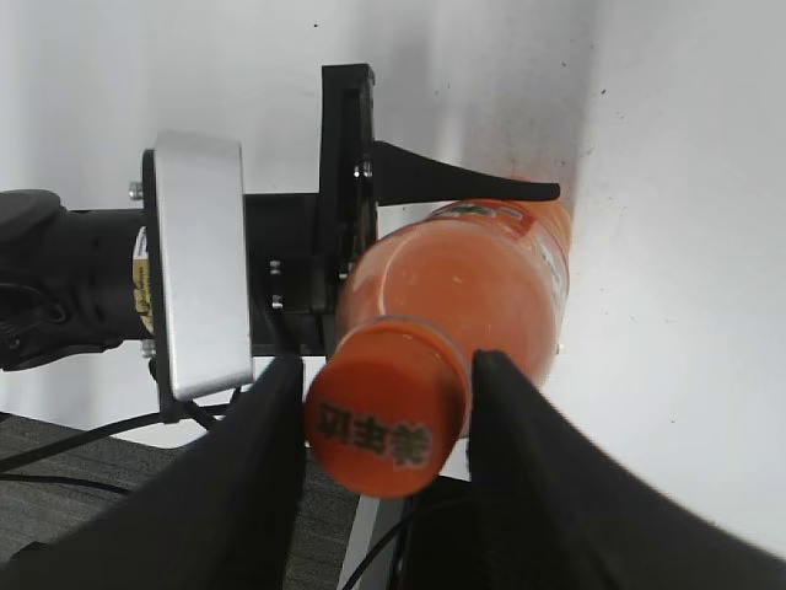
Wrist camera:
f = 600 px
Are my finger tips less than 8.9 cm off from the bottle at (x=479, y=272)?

Yes

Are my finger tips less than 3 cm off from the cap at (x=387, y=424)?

Yes

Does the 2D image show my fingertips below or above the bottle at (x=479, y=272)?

Below

